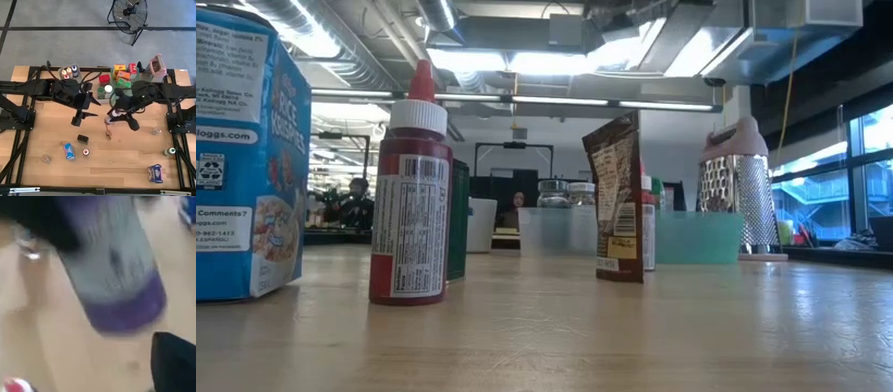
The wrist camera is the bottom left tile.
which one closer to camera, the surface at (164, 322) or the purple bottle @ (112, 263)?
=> the purple bottle @ (112, 263)
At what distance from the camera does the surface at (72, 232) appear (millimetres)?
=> approx. 142 mm
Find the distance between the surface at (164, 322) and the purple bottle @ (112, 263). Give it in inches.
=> approx. 13.3 in
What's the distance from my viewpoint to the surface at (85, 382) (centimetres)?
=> approx. 45.1 cm
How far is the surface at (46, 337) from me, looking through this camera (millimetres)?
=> approx. 485 mm
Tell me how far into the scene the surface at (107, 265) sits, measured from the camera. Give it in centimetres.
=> approx. 15.8 cm
